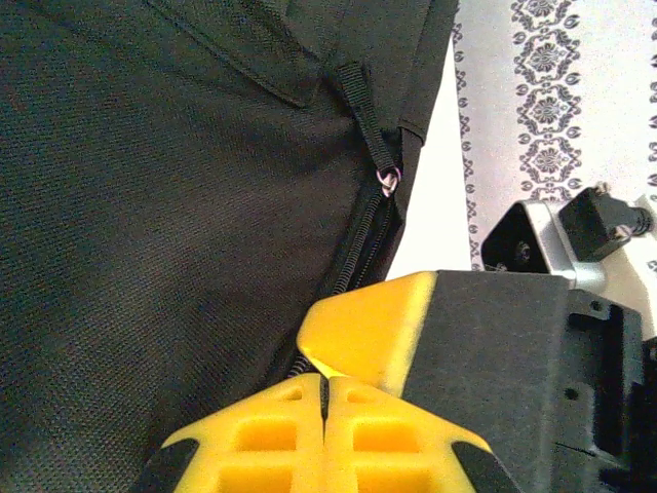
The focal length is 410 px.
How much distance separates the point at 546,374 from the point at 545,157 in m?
0.490

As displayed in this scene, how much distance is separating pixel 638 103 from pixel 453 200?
207 mm

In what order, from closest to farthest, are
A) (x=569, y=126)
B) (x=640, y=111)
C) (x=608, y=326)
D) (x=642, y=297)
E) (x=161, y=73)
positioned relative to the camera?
(x=608, y=326), (x=642, y=297), (x=161, y=73), (x=640, y=111), (x=569, y=126)

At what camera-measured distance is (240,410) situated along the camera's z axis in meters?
0.074

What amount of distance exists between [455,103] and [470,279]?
435mm

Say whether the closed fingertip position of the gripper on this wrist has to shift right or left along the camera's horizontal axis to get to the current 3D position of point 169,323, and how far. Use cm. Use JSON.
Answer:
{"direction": "left", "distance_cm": 5.3}

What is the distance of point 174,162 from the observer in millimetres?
158

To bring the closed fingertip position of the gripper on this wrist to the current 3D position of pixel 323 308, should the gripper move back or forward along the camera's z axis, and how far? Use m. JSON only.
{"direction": "forward", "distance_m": 0.022}

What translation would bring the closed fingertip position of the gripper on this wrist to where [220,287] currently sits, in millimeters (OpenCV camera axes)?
(-40, -20, 63)

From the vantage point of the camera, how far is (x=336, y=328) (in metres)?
0.107

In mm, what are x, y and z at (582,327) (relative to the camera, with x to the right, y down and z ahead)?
(68, 20, 105)

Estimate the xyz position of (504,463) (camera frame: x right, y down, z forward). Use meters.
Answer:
(0.036, 0.042, 0.078)

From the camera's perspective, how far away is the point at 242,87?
0.186m

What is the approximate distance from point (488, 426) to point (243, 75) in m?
0.172

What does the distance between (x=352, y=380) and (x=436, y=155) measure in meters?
0.413

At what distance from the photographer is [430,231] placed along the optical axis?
460mm

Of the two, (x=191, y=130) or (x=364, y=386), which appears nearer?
(x=364, y=386)

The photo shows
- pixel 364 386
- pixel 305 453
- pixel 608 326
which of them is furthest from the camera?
pixel 608 326

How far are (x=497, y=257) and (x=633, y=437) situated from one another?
0.330ft

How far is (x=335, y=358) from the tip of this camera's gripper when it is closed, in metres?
0.010

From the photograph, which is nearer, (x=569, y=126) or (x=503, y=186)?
(x=569, y=126)

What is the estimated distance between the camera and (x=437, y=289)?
0.328 feet

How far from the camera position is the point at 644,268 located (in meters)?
0.134

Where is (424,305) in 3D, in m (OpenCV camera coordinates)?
(0.025, 0.013, 0.097)

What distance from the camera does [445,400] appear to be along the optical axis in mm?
85

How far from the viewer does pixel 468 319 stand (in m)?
0.094

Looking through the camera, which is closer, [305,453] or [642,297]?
[305,453]
